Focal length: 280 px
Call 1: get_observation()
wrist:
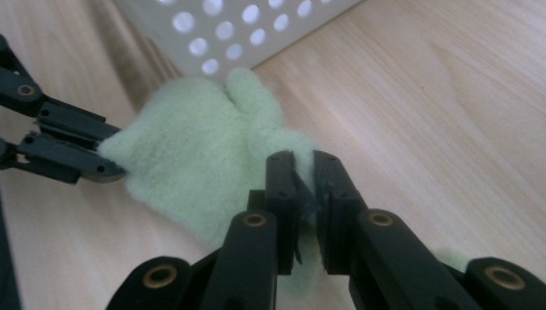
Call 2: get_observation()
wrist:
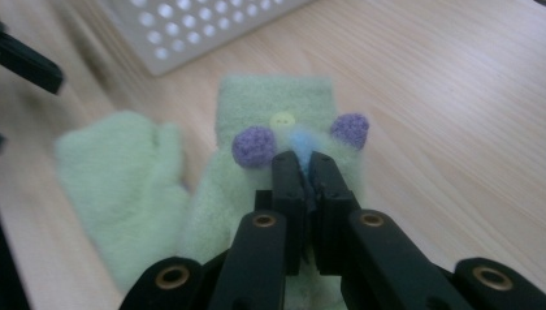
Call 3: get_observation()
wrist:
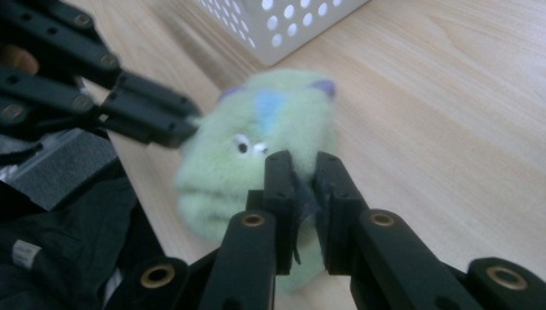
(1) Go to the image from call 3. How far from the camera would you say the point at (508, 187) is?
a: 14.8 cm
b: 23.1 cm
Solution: a
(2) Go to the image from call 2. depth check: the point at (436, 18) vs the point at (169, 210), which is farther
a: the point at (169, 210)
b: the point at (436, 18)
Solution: b
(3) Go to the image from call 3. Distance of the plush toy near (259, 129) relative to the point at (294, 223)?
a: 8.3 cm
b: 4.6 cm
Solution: b
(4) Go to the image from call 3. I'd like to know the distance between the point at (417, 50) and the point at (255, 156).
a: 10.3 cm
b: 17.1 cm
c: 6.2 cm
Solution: b
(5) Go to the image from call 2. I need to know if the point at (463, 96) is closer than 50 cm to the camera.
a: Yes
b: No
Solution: a
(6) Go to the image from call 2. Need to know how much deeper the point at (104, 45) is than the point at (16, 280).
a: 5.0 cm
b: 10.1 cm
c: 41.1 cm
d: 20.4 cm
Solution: b
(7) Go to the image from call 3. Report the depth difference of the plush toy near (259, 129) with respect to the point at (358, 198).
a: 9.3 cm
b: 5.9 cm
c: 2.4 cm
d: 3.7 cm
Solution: d
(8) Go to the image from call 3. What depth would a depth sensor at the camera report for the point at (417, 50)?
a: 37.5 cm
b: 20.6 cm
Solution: b
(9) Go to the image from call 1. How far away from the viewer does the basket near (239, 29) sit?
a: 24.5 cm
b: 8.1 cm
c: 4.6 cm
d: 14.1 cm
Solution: d
